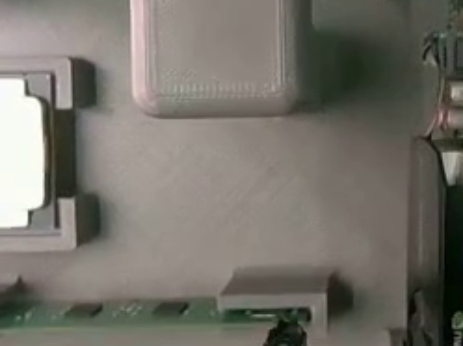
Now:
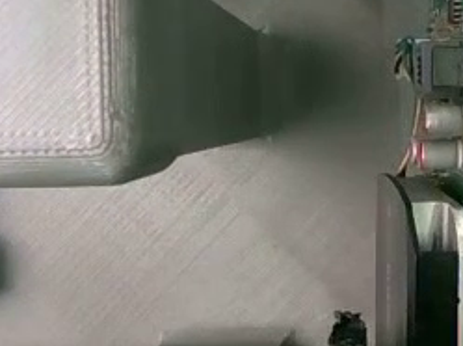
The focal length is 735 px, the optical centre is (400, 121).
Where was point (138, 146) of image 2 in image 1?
[298, 91]
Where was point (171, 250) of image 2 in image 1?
[240, 203]
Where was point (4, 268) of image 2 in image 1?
[107, 216]
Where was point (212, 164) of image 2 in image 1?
[273, 133]
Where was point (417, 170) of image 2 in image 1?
[441, 133]
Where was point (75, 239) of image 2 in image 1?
[163, 194]
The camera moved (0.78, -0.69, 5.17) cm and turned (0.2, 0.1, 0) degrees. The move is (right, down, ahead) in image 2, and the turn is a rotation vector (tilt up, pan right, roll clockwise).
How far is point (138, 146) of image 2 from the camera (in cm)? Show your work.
In image 1: (298, 91)
Lens distortion: small
Corrected for the turn = (298, 91) rotated by (-0.2, -0.1, 0) degrees = (297, 94)
Disparity in x = 297 - 138 = 159 px
Pixels from centre = 297 - 400 = -103 px
Depth = (focal length * move right - pixels from centre * move ahead) / disparity = (735 * 0.78 - (-103) * 5.17) / 159 = (573.3 - (-532.51)) / 159 = 1105.81 / 159 = 7.0 cm
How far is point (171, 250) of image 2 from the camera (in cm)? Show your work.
In image 1: (240, 203)
Lens distortion: small
Corrected for the turn = (240, 203) rotated by (-0.2, -0.1, 0) degrees = (239, 206)
Disparity in x = 239 - 171 = 68 px
Pixels from centre = 239 - 400 = -161 px
Depth = (focal length * move right - pixels from centre * move ahead) / disparity = (735 * 0.78 - (-161) * 5.17) / 68 = (573.3 - (-832.37)) / 68 = 1405.67 / 68 = 20.7 cm
